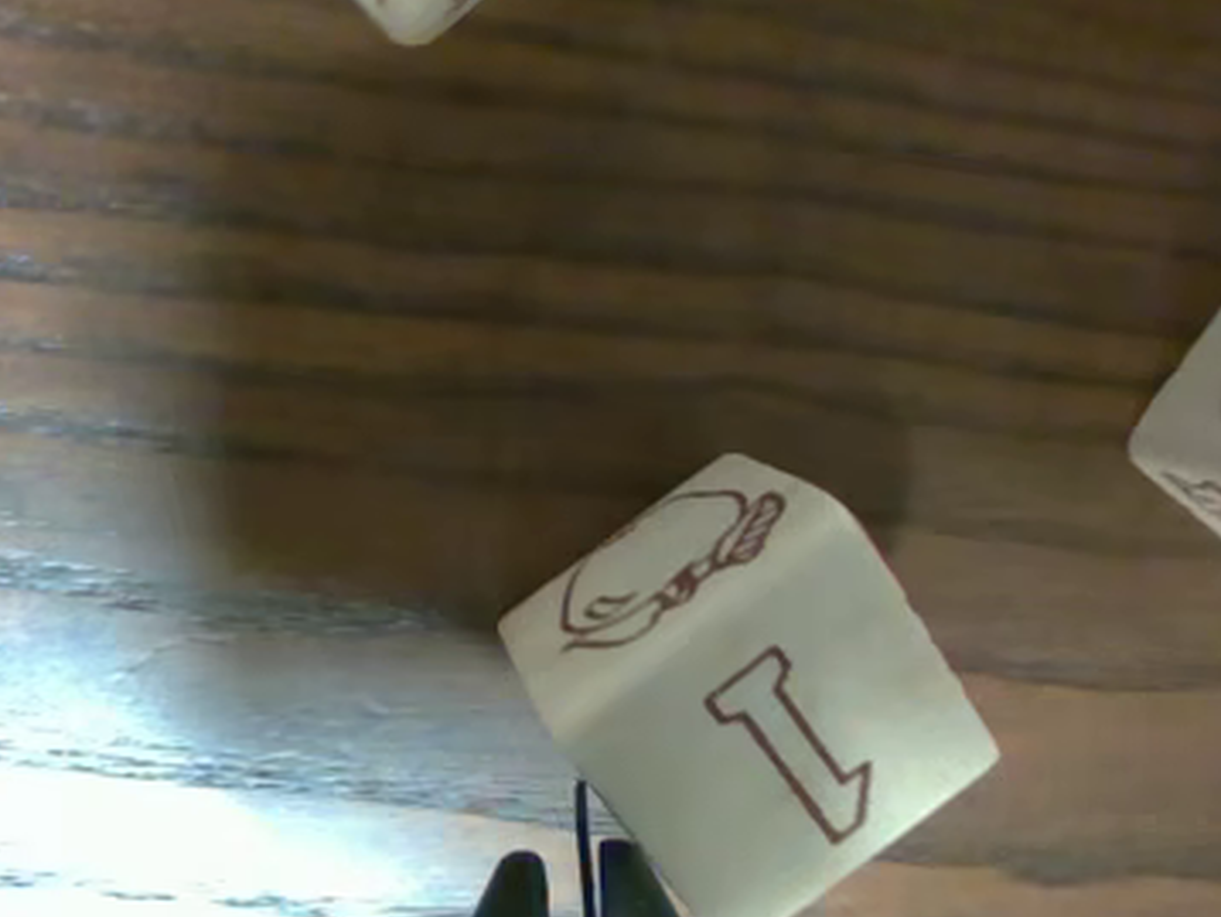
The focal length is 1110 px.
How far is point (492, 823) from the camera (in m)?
0.123
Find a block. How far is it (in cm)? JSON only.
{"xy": [738, 680], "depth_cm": 9.0}
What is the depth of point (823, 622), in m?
0.090
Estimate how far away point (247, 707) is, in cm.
11.5
